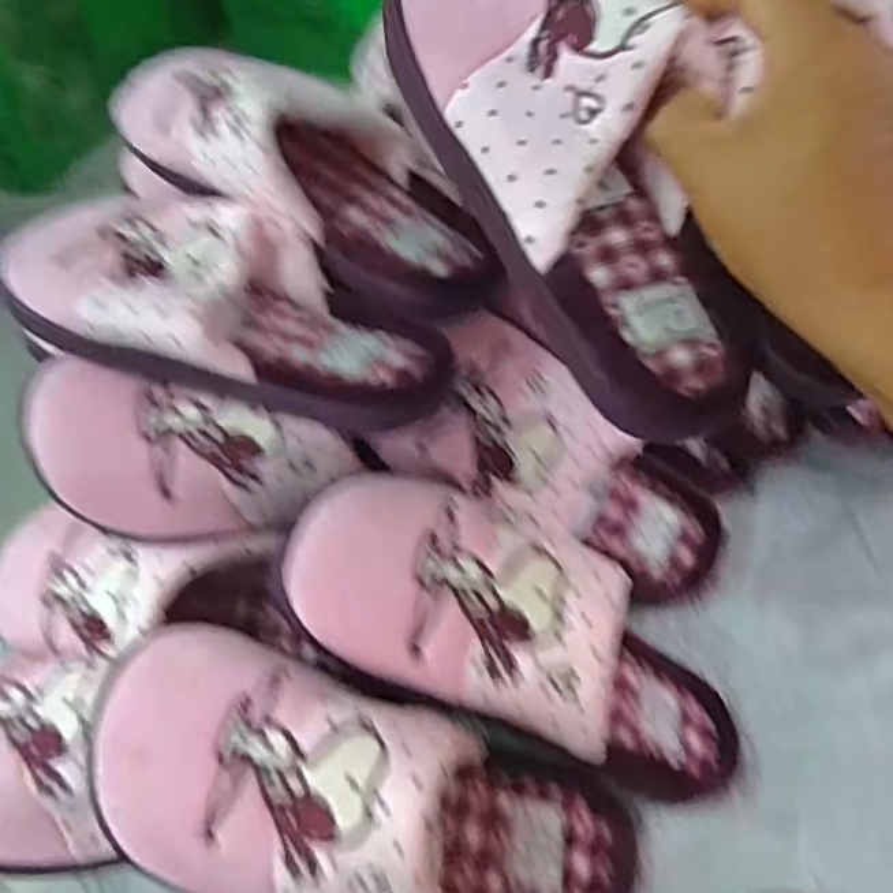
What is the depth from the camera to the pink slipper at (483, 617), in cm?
35.7
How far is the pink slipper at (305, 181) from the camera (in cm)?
41.1
